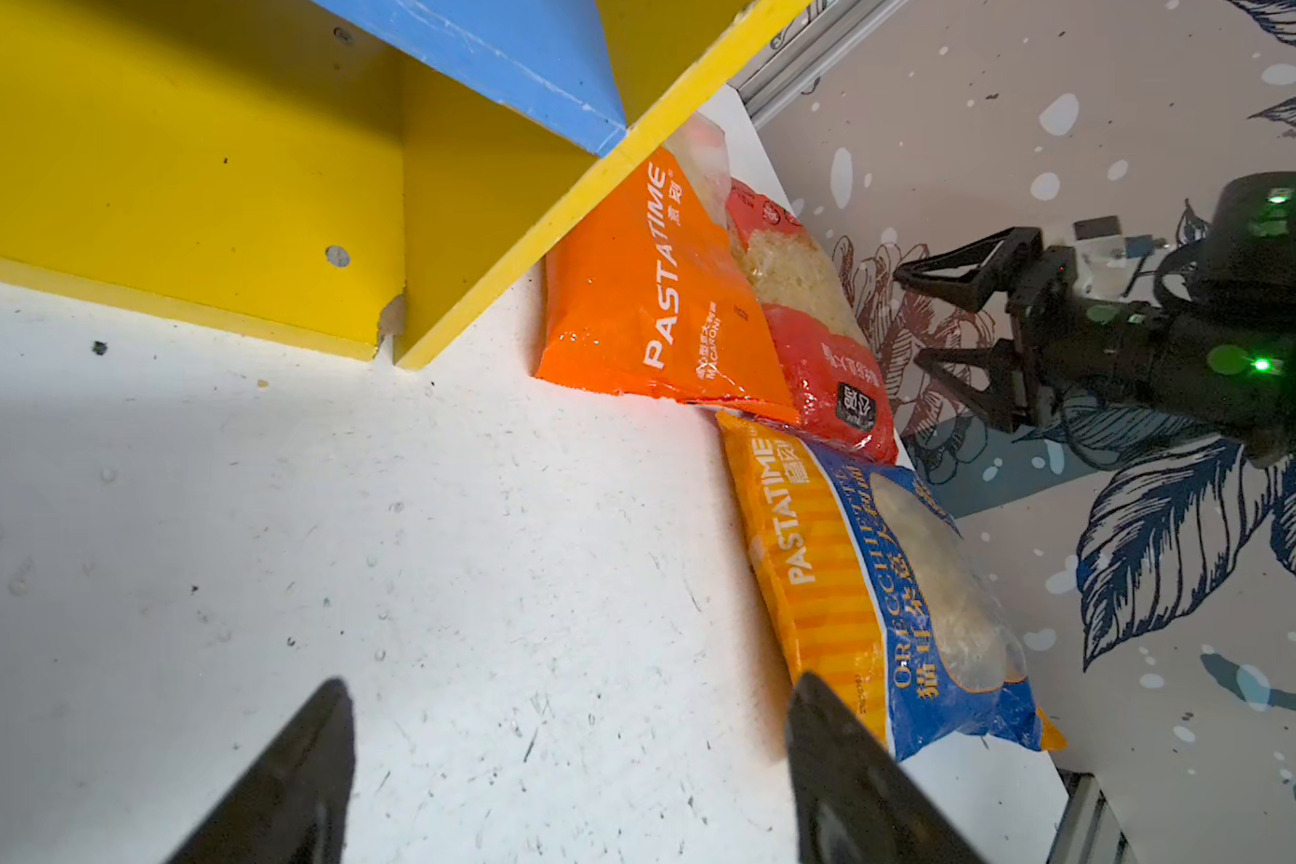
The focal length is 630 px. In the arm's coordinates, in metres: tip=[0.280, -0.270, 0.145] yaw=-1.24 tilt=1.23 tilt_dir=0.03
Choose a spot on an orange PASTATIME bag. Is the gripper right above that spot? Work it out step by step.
Orange PASTATIME bag: at (655, 319)
Spot straight below the gripper: (254, 783)
Offset right in the picture ≈ 0.144 m
Offset up in the picture ≈ 0.204 m
Picture right, in the arm's axes = (cos(yaw), sin(yaw)) = (cos(-1.24), sin(-1.24)) = (0.325, -0.946)
Picture up, in the arm's axes = (-sin(yaw), cos(yaw)) = (0.946, 0.325)
Move = offset right × picture right + offset up × picture up = 0.144 × (0.325, -0.946) + 0.204 × (0.946, 0.325) = (0.240, -0.070) m
Goal = tip + move = (0.280, -0.270) + (0.240, -0.070) = (0.520, -0.340) m
Distance to move = √(0.240² + (-0.070)²) = 0.250 m
Lined up (within 0.02 m)? 0.250 ≥ 0.02, so no
